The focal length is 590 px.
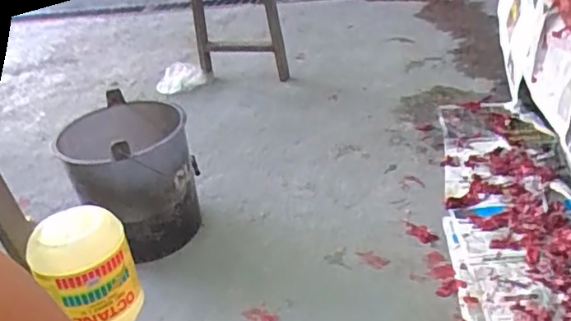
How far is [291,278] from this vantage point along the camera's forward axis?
124.6 cm

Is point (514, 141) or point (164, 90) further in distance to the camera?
point (164, 90)

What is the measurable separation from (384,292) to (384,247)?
0.140m

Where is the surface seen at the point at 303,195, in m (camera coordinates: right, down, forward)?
(0.045, 0.088, 1.494)

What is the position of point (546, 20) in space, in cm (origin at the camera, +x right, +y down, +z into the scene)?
(62.9, -33.6, 142.2)

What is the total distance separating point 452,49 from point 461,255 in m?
1.047

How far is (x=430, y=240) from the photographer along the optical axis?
1280 mm

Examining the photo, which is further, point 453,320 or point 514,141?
point 514,141

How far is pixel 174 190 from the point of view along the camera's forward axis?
1.309 m

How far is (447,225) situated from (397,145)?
14.18 inches

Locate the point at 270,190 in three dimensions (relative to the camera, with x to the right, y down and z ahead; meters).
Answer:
(-0.040, 0.078, 1.540)

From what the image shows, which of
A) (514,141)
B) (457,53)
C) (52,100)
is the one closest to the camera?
(514,141)

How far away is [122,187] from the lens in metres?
1.265

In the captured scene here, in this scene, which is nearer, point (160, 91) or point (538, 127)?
point (538, 127)

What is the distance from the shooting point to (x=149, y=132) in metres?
1.446

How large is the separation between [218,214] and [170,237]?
0.179 metres

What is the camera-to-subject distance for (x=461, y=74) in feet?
6.685

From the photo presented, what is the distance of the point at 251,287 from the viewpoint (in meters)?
1.228

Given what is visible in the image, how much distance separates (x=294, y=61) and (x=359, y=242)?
1.137m

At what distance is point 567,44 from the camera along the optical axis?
1.345 metres

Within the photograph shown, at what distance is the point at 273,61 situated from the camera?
2.151m

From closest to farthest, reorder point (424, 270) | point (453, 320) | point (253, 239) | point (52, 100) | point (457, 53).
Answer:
point (453, 320) → point (424, 270) → point (253, 239) → point (457, 53) → point (52, 100)

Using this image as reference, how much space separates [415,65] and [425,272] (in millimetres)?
1161
